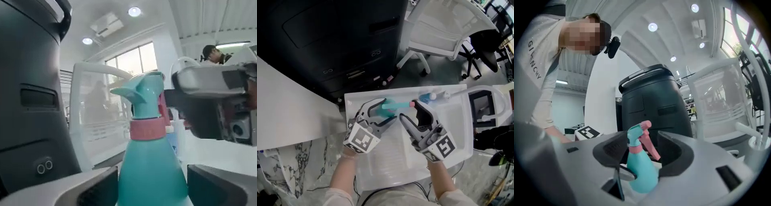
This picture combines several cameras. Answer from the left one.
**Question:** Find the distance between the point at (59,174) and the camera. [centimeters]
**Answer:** 23.1 cm

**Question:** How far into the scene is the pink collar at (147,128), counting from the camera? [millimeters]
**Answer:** 76 mm

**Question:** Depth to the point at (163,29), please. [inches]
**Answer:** 174.2 in

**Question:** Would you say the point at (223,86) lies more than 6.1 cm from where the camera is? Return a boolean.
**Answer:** true

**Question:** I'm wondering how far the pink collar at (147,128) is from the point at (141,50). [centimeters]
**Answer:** 605.9 cm

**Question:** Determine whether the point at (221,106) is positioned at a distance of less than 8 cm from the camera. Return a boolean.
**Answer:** false

